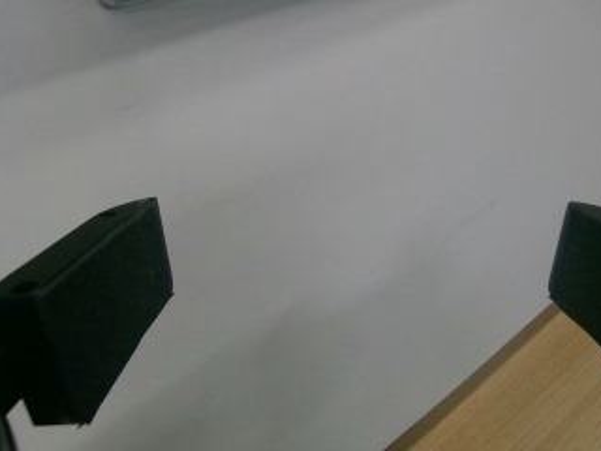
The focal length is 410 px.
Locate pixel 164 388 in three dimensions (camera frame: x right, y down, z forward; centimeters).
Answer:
(-4.0, 4.8, 12.4)

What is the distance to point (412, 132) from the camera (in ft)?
0.627

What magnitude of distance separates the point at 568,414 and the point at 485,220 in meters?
0.075

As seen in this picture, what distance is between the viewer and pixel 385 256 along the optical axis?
6.02 inches

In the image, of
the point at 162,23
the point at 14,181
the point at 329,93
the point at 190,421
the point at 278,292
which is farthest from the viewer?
the point at 162,23

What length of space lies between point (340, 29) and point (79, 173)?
15.9 cm

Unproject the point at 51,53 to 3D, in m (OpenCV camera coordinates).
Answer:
(-0.121, -0.084, 0.206)

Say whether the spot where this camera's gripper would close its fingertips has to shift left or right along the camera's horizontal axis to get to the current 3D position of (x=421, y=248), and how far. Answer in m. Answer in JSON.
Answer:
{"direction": "right", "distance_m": 0.028}

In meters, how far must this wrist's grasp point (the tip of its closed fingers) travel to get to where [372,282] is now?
0.039

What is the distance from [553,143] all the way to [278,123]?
0.446 feet

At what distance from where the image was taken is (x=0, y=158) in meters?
0.169

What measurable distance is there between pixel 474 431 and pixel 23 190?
18.1 cm

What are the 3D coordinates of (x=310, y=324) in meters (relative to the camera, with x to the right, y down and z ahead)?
(0.004, 0.033, 0.137)

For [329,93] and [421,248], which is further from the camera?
[329,93]

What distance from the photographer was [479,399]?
0.128m

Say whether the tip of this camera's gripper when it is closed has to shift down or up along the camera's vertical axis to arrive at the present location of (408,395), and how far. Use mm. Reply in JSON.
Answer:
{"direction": "down", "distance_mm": 47}

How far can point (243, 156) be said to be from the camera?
17.6cm

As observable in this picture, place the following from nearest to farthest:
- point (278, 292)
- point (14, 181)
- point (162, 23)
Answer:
point (278, 292) → point (14, 181) → point (162, 23)

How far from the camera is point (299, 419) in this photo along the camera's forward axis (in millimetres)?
121

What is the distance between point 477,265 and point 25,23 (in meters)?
0.250

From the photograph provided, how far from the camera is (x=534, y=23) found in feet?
0.823

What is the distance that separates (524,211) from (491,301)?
50mm

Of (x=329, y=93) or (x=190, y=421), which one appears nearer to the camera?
(x=190, y=421)

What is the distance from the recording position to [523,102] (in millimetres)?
208

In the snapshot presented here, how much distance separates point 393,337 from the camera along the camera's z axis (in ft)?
0.446

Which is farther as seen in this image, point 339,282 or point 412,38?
point 412,38

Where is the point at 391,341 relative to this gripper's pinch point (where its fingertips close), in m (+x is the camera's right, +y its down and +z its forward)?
(0.012, 0.033, 0.024)
